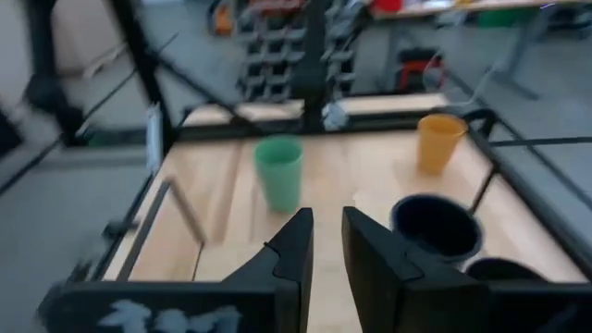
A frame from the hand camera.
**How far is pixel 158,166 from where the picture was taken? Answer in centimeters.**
67.9

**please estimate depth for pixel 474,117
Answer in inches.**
28.3

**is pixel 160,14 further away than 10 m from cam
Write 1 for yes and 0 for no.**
0

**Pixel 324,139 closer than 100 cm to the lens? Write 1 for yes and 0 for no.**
1

